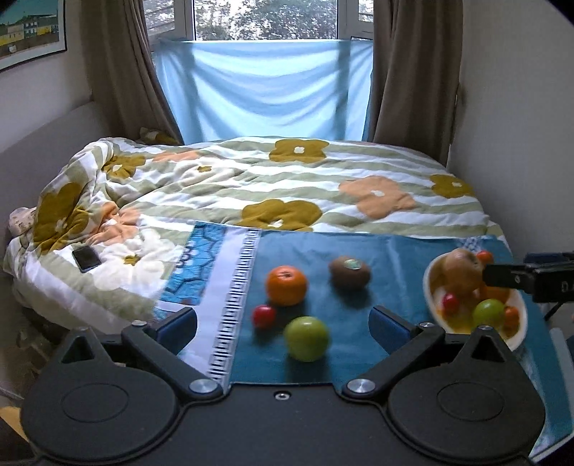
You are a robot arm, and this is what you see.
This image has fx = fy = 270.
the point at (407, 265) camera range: 42.1 cm.
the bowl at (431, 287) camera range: 36.5 cm.
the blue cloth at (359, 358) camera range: 30.4 cm.
